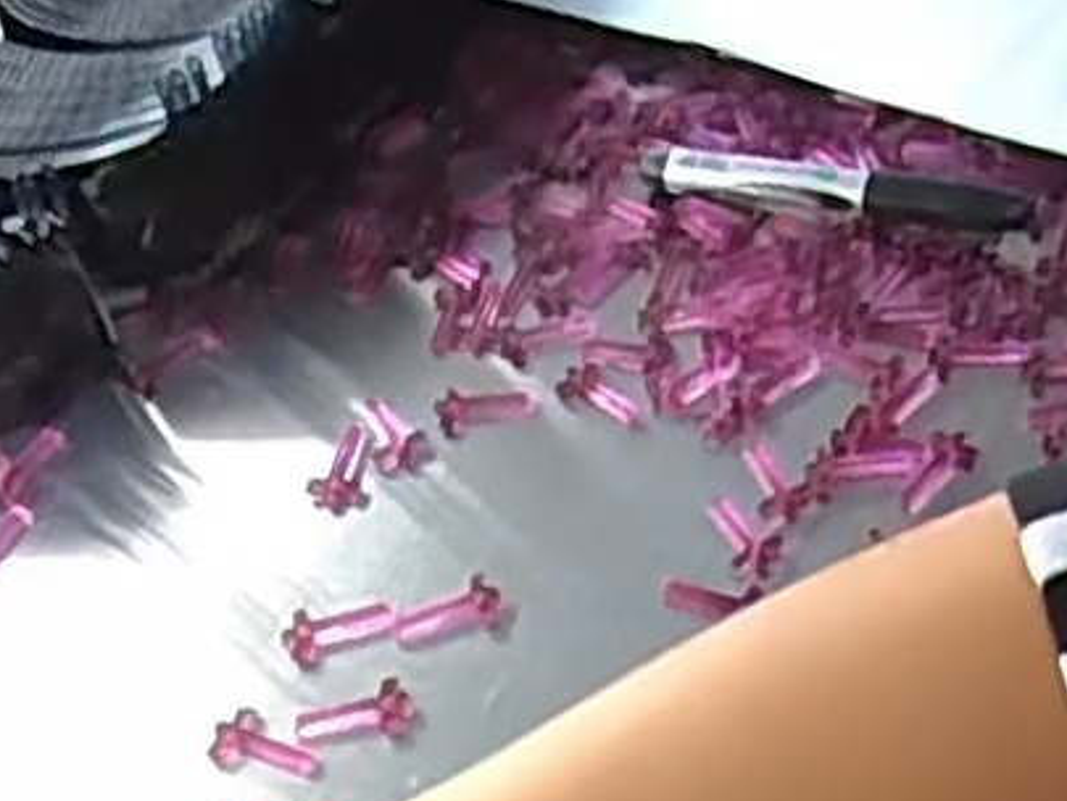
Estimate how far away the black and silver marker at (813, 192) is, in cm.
58.7
